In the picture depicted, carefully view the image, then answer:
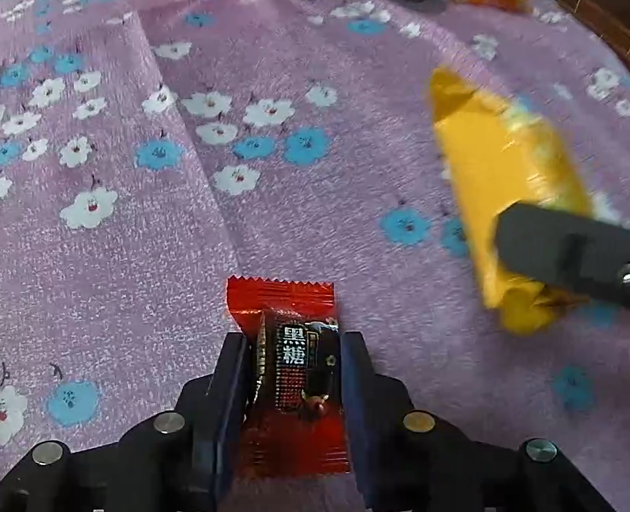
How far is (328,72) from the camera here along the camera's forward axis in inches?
9.13

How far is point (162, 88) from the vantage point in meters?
0.20

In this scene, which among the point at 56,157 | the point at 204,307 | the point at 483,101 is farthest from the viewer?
the point at 56,157

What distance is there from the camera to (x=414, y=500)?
0.07 m

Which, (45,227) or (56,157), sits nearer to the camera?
(45,227)

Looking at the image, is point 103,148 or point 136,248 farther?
point 103,148

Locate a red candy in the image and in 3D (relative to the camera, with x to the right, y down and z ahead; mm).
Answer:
(290, 368), at (-7, 32, 112)

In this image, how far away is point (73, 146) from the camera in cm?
17.7

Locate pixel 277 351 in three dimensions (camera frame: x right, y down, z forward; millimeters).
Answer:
(-10, 27, 114)

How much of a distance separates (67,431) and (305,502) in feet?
0.27

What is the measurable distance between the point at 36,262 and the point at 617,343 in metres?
0.26

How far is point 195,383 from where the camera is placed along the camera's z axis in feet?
0.31

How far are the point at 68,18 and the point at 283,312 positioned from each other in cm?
33.9

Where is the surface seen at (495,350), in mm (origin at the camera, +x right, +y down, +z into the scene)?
(70, 37, 145)

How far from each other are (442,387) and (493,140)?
3.33 inches

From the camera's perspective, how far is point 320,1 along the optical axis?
300mm

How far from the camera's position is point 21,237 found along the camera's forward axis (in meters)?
0.15

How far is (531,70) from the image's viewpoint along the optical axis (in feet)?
0.90

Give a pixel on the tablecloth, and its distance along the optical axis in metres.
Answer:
(180, 202), 0.167 metres
